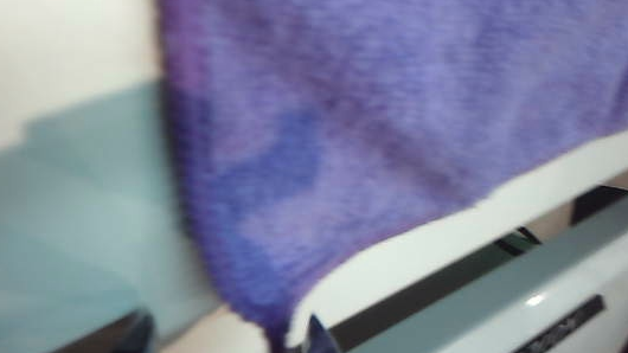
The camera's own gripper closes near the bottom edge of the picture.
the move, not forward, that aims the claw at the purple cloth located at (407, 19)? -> Go 3.2 centimeters to the right and 4.8 centimeters up.
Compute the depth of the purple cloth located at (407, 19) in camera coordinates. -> It's about 9.9 centimeters away.
